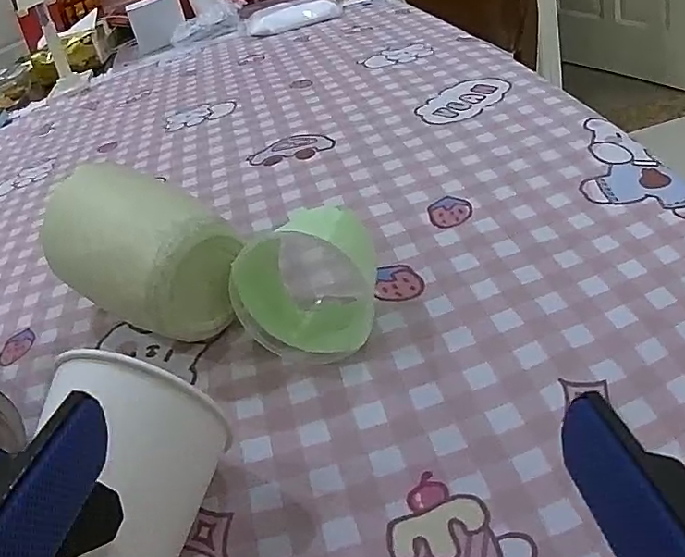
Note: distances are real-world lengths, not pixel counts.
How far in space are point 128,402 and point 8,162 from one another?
1.867ft

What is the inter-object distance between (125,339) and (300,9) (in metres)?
0.63

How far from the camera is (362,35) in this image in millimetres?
663

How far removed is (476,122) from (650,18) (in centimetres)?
203.9

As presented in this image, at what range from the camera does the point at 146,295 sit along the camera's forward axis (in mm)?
243

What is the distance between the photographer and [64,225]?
0.890ft

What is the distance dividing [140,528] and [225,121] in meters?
0.43

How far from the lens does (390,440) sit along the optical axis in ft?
0.71

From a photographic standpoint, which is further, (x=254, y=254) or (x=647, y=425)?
(x=254, y=254)

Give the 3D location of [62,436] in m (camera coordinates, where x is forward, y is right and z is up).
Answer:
(0.092, -0.050, -0.029)

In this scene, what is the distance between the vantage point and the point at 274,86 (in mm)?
575

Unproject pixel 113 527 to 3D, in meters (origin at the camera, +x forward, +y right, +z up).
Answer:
(0.141, -0.064, -0.071)

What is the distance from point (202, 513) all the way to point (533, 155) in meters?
0.29

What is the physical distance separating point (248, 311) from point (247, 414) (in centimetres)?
4.7

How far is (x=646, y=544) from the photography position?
0.252 ft

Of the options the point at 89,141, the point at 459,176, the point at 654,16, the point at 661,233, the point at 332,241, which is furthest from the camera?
the point at 654,16

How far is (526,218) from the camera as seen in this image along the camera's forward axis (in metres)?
0.31

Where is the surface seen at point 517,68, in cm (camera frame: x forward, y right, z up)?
(48.0, 16.0, 18.9)

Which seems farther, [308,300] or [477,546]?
[308,300]

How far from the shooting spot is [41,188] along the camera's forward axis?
0.50 metres

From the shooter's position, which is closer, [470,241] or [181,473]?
[181,473]

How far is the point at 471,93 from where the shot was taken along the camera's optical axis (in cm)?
45.2

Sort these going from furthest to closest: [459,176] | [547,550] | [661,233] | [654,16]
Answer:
[654,16] > [459,176] > [661,233] > [547,550]
